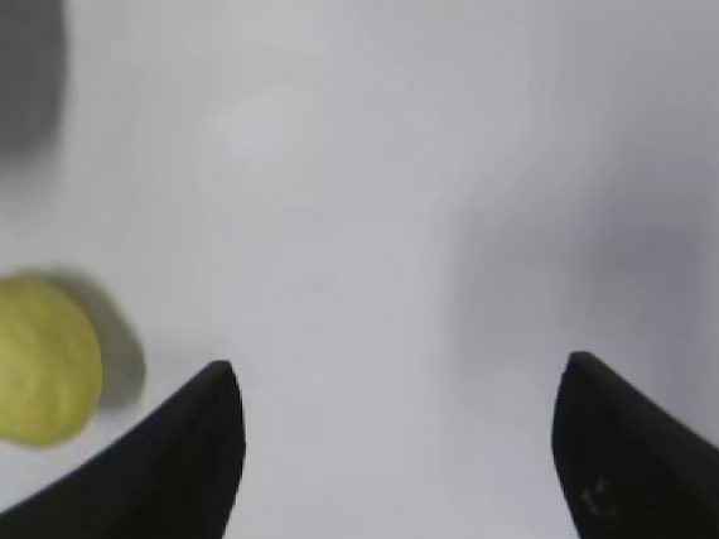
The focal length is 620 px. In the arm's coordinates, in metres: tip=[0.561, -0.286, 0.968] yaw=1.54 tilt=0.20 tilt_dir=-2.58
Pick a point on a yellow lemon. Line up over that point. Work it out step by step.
Yellow lemon: at (46, 360)
Where the gripper would land: (436, 236)
Offset right in the image ~ -0.164 m
Offset up in the image ~ -0.046 m
Image right, in the arm's axes = (cos(yaw), sin(yaw)) = (cos(1.54), sin(1.54)) = (0.031, 1.000)
Image up, in the arm's axes = (-sin(yaw), cos(yaw)) = (-1.000, 0.031)
Move = offset right * image right + offset up * image up = -0.164 * (0.031, 1.000) + (-0.046) * (-1.000, 0.031) = (0.041, -0.165) m
New position = tip + move = (0.561, -0.286) + (0.041, -0.165) = (0.602, -0.451) m
Length of the move = sqrt(0.041**2 + (-0.165)**2) = 0.170 m
Lined up before the move (within 0.02 m)? 0.170 >= 0.02, so no
